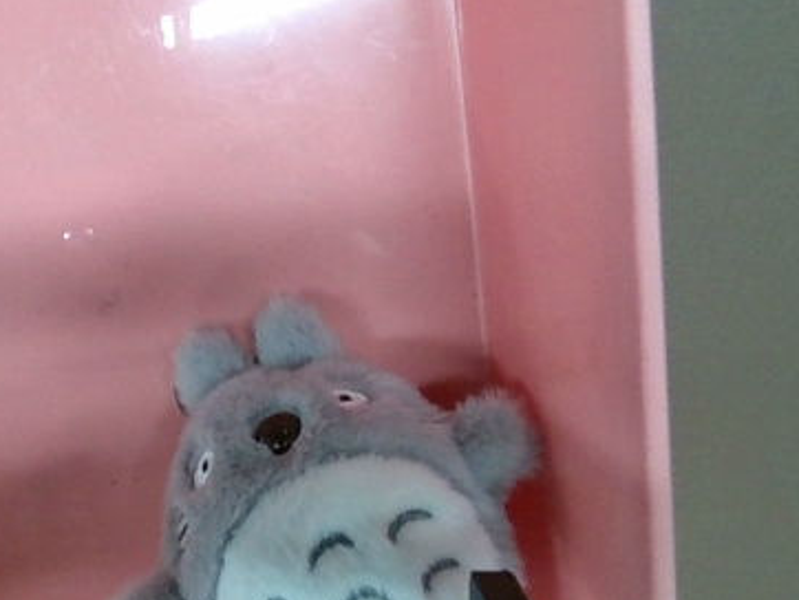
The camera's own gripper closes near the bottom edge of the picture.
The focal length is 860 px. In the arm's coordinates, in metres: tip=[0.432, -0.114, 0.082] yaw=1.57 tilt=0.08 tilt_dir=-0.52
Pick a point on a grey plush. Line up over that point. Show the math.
Grey plush: at (325, 576)
Where the gripper would land: (229, 523)
Error right in the picture ~ 0.021 m
Error up in the picture ~ -0.008 m
Picture right, in the arm's axes = (cos(yaw), sin(yaw)) = (cos(1.57), sin(1.57)) = (0.001, 1.000)
Picture up, in the arm's axes = (-sin(yaw), cos(yaw)) = (-1.000, 0.001)
Move = error right * picture right + error up * picture up = 0.021 * (0.001, 1.000) + (-0.008) * (-1.000, 0.001) = (0.008, 0.021) m
New position = tip + move = (0.432, -0.114) + (0.008, 0.021) = (0.440, -0.093) m
Distance to move = sqrt(0.008**2 + 0.021**2) = 0.022 m
Lined up before the move (within 0.02 m)? 0.022 >= 0.02, so no
